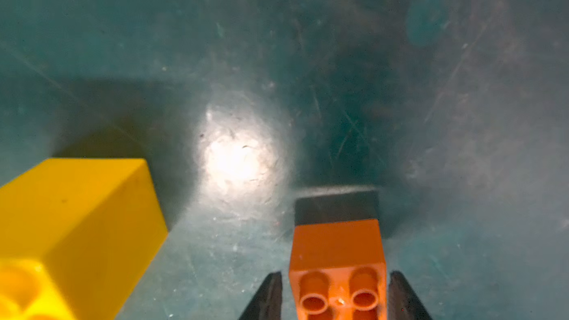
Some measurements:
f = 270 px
How far must the fingertips go to be at the yellow end brick seen at (41, 258)? -> roughly 76 mm
Tell me how far the end effector's fingertips are from the orange square brick seen at (336, 263). -> roughly 19 mm
